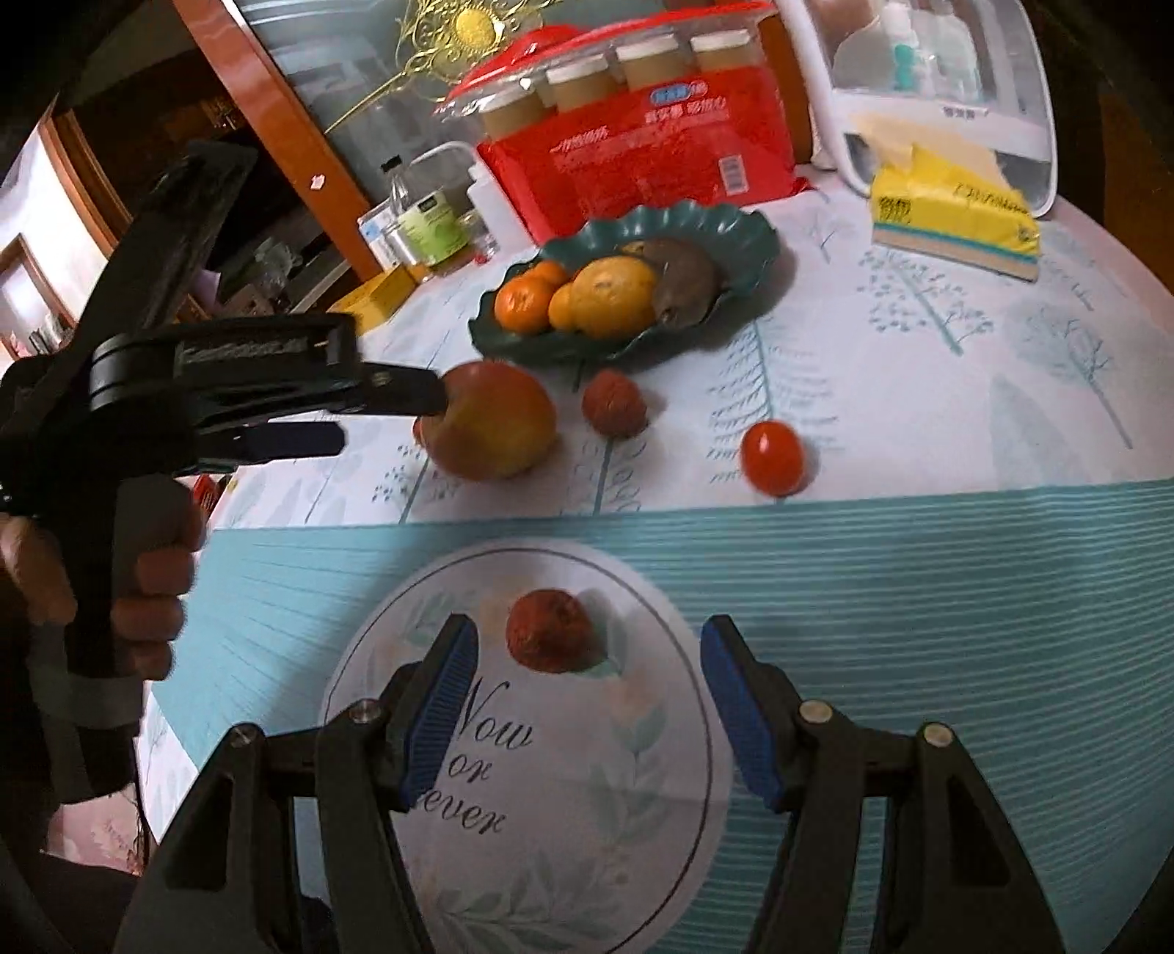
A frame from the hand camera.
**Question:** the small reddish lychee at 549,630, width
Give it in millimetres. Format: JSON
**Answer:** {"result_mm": 33}

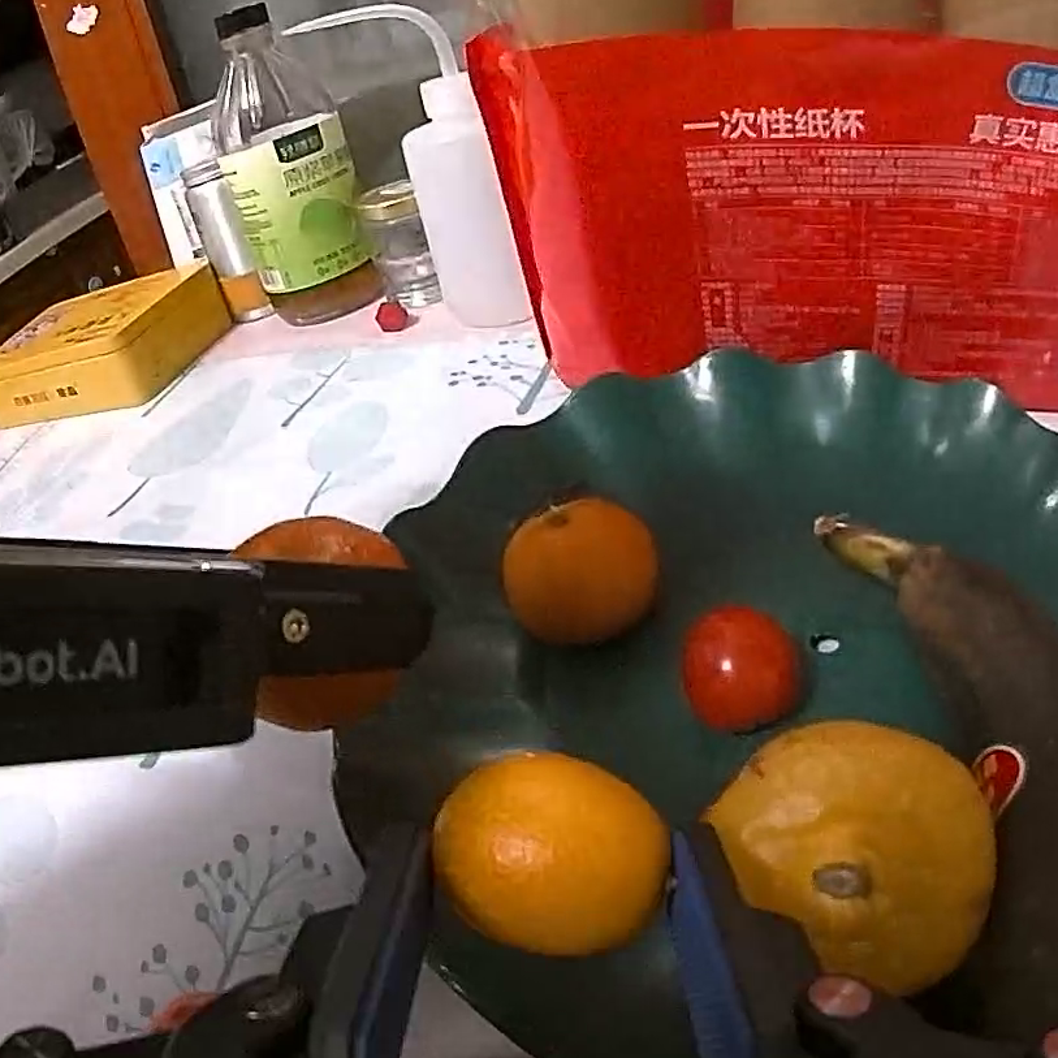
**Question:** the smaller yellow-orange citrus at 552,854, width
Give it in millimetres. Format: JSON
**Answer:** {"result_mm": 35}

